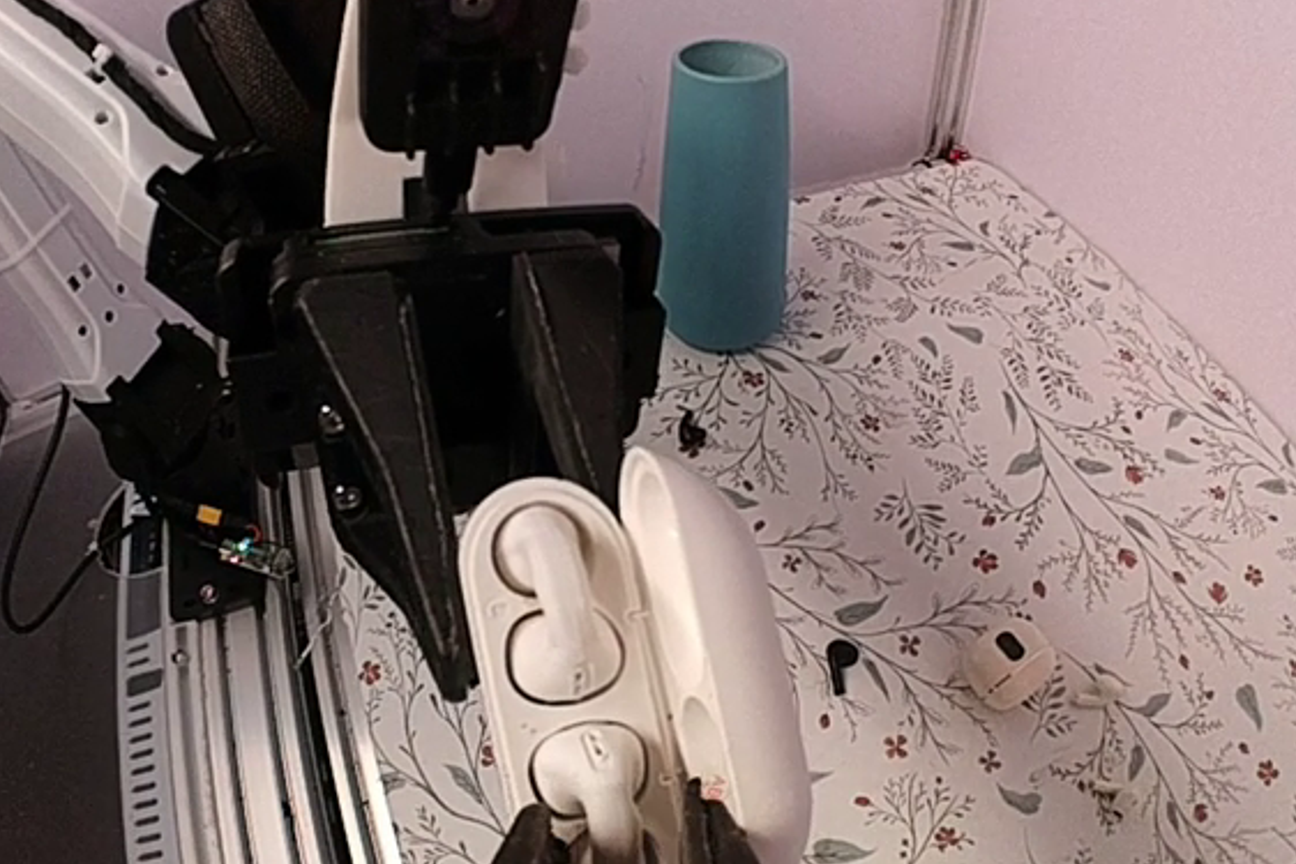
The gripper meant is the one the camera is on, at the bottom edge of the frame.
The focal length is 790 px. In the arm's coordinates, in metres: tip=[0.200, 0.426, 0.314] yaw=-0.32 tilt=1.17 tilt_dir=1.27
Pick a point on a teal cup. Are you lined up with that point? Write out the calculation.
Teal cup: at (725, 194)
Spot straight below the gripper: (622, 832)
Offset right in the picture ≈ 0.063 m
Offset up in the picture ≈ 0.404 m
Picture right, in the arm's axes = (cos(yaw), sin(yaw)) = (cos(-0.32), sin(-0.32)) = (0.949, -0.315)
Picture up, in the arm's axes = (-sin(yaw), cos(yaw)) = (0.315, 0.949)
Move = offset right * picture right + offset up * picture up = 0.063 * (0.949, -0.315) + 0.404 * (0.315, 0.949) = (0.187, 0.364) m
New position = tip + move = (0.200, 0.426) + (0.187, 0.364) = (0.387, 0.790) m
Distance to move = sqrt(0.187^2 + 0.364^2) = 0.409 m
Lined up (within 0.02 m)? 0.409 >= 0.02, so no
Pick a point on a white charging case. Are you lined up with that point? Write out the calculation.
White charging case: at (633, 667)
Spot straight below the gripper: (622, 832)
Offset right in the picture ≈ 0.003 m
Offset up in the picture ≈ 0.021 m
Picture right, in the arm's axes = (cos(yaw), sin(yaw)) = (cos(-0.32), sin(-0.32)) = (0.949, -0.315)
Picture up, in the arm's axes = (-sin(yaw), cos(yaw)) = (0.315, 0.949)
Move = offset right * picture right + offset up * picture up = 0.003 * (0.949, -0.315) + 0.021 * (0.315, 0.949) = (0.009, 0.019) m
New position = tip + move = (0.200, 0.426) + (0.009, 0.019) = (0.209, 0.445) m
Distance to move = sqrt(0.009^2 + 0.019^2) = 0.021 m
Lined up (within 0.02 m)? 0.021 >= 0.02, so no
